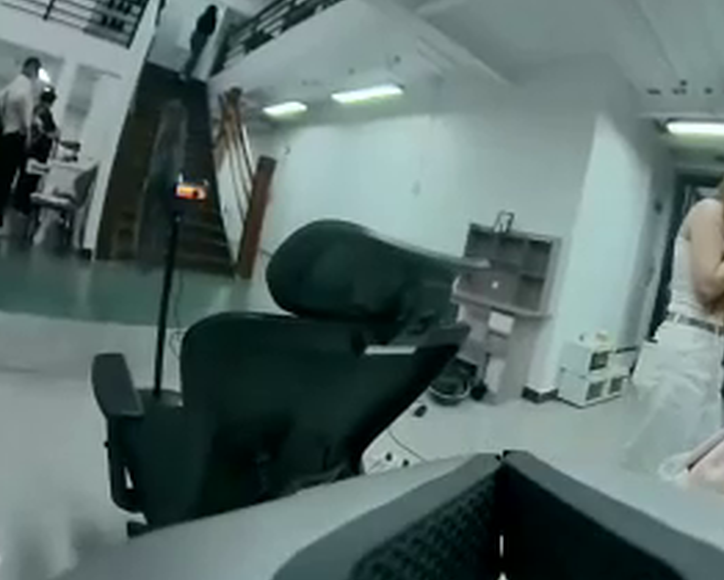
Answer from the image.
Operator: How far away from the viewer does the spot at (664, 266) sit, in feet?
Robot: Its depth is about 13.7 feet.
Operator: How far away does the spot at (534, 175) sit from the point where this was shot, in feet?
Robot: Somewhere near 10.3 feet.
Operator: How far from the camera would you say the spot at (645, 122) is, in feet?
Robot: The camera is 10.4 feet from the spot at (645, 122).
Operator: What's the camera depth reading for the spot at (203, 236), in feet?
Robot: That's 16.3 feet.
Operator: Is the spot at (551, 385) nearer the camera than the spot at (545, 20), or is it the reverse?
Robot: That's the spot at (545, 20).
